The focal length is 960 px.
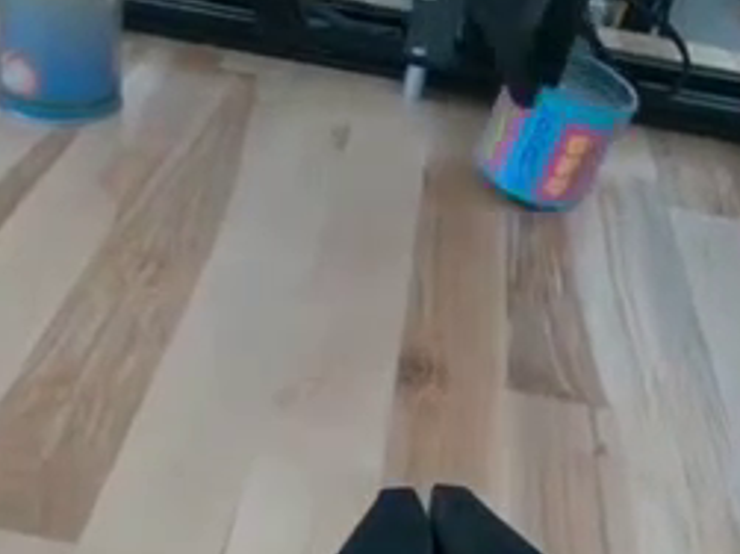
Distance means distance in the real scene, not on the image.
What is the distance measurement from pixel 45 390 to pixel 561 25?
263 mm

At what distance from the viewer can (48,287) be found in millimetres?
391

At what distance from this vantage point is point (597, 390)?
1.294 feet

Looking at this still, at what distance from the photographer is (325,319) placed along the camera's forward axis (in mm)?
403

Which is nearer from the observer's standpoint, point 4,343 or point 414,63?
point 4,343

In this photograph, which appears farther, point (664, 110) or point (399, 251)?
point (664, 110)

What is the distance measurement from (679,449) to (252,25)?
394 millimetres

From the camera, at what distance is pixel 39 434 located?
321 mm

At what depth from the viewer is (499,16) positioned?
1.359 ft

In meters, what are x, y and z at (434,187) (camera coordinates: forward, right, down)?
(0.517, 0.033, -0.046)

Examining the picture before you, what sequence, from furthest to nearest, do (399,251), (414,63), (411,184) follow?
1. (414,63)
2. (411,184)
3. (399,251)

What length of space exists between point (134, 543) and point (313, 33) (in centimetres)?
41.3

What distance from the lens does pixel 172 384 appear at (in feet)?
1.159

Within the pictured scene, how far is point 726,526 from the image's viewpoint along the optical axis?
1.118 ft

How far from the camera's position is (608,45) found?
0.680 m

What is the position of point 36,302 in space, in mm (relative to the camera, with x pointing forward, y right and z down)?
(382, -136, 10)

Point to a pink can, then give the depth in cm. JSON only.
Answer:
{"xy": [549, 145], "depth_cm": 50.3}

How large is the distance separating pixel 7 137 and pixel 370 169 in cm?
18.9
